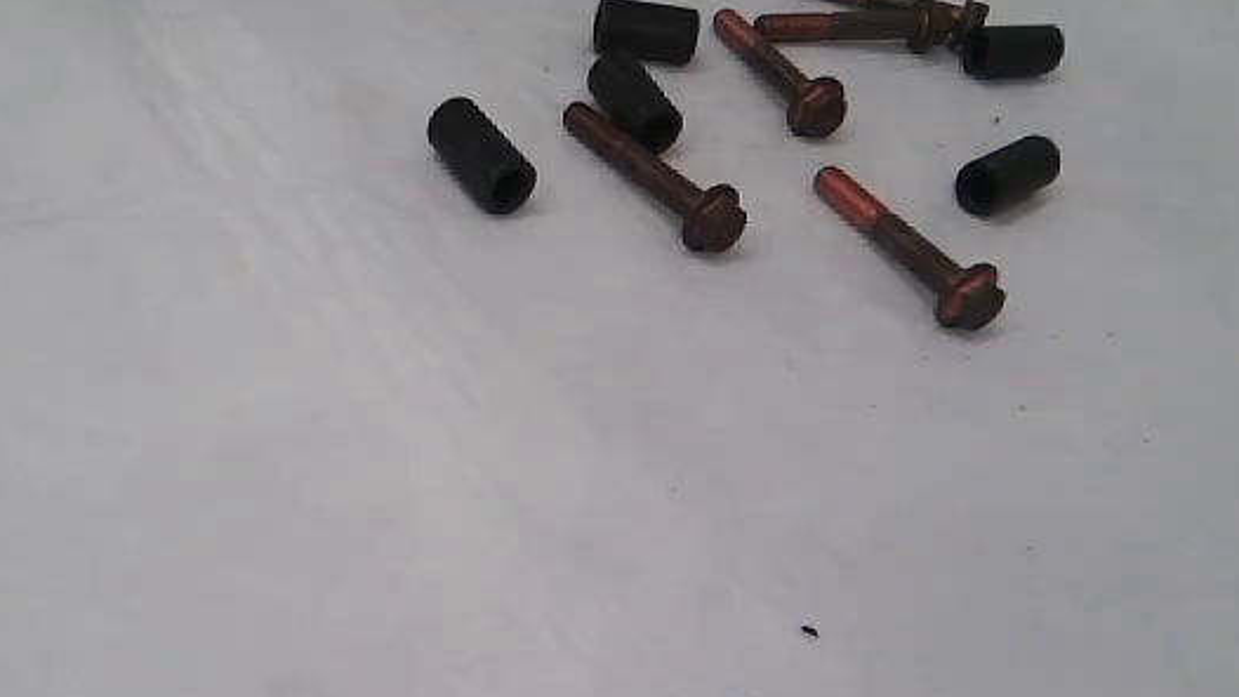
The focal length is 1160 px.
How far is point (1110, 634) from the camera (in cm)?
25.8
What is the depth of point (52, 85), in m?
0.323
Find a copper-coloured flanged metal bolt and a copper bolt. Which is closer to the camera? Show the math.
Copper-coloured flanged metal bolt: pixel (924, 24), depth ≈ 41.7 cm
Copper bolt: pixel (818, 107), depth ≈ 36.9 cm
Comparison: 36.9 < 41.7
Closer to the camera: copper bolt
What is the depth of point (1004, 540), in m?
0.272
